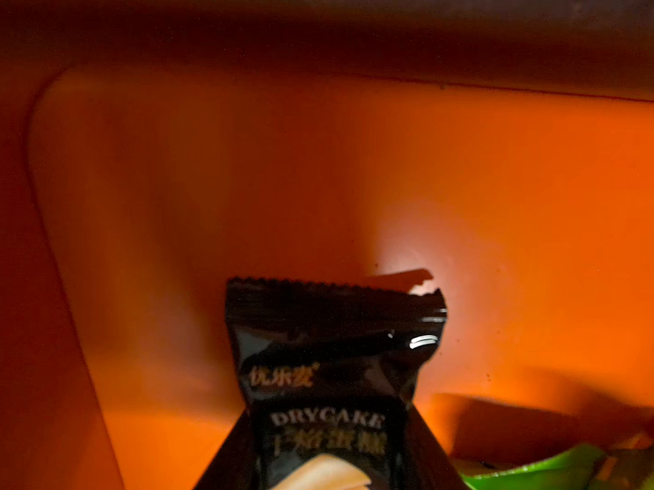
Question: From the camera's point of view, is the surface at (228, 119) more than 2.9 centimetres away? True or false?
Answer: True.

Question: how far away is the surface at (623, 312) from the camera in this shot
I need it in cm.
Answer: 9.1

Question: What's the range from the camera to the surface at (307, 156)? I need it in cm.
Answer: 6.7

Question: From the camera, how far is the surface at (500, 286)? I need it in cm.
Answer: 8.4

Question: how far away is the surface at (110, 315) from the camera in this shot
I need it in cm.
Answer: 7.9

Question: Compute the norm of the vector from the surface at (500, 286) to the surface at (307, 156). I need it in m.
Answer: 0.061

